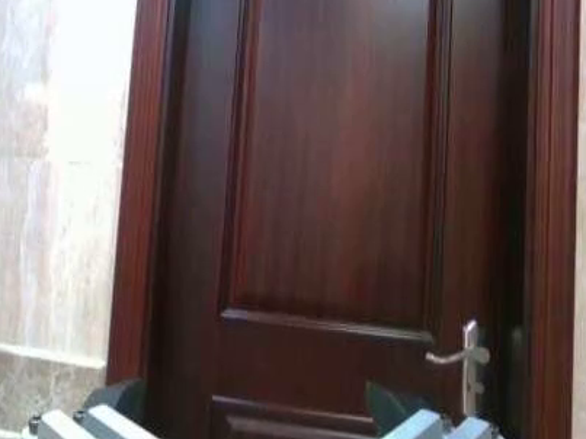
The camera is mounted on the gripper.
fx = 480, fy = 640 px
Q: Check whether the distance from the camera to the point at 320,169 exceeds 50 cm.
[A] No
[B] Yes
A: [B] Yes
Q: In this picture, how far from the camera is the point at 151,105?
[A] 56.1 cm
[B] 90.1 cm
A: [B] 90.1 cm
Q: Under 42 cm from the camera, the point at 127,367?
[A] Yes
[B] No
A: [B] No
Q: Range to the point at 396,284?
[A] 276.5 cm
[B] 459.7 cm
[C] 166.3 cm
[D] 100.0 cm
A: [D] 100.0 cm
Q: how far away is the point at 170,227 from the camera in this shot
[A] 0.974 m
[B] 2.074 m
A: [A] 0.974 m
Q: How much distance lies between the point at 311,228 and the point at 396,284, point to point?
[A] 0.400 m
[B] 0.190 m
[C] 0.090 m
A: [B] 0.190 m
